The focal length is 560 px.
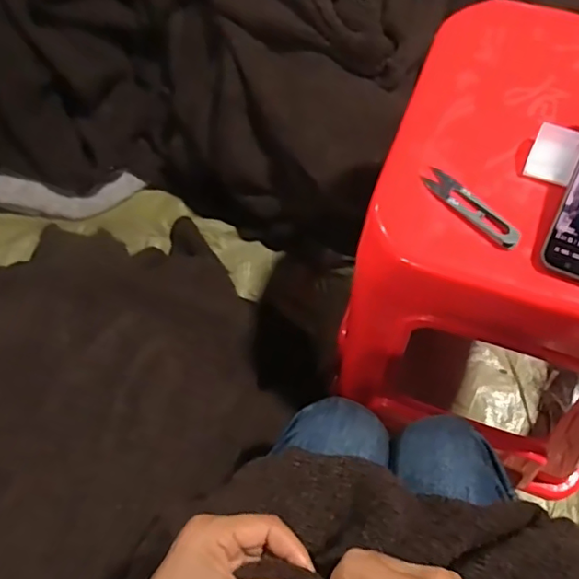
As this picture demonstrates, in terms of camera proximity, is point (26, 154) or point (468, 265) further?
point (26, 154)

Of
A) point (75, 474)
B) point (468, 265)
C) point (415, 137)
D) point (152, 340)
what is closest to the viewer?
point (468, 265)

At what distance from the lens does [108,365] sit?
0.682 metres

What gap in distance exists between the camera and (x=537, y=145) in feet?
1.573

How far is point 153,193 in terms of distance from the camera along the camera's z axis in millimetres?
1167

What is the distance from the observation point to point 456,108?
53.3 centimetres

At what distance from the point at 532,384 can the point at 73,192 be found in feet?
2.995

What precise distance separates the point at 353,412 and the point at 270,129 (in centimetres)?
50.9

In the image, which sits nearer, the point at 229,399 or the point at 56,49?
the point at 229,399

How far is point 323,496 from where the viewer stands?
0.460 meters

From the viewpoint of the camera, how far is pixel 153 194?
1.168m

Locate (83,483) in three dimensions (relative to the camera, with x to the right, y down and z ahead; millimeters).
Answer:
(-233, 226, 642)

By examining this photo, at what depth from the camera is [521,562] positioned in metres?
0.390

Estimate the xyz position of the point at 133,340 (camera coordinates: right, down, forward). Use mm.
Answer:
(-187, 67, 704)

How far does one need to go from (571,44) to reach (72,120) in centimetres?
86.5

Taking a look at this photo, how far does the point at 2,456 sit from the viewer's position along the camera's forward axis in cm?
65.5

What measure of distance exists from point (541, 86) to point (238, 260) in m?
0.642

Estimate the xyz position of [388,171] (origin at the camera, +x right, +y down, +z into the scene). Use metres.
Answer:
(0.090, -0.099, 0.509)

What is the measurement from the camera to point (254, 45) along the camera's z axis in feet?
2.907

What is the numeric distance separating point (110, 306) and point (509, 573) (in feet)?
1.734

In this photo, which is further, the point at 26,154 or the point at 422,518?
the point at 26,154

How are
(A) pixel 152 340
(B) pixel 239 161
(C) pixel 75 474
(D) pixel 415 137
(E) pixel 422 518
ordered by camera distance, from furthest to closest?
(B) pixel 239 161 → (A) pixel 152 340 → (C) pixel 75 474 → (D) pixel 415 137 → (E) pixel 422 518

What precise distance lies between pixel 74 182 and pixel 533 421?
93.7 cm
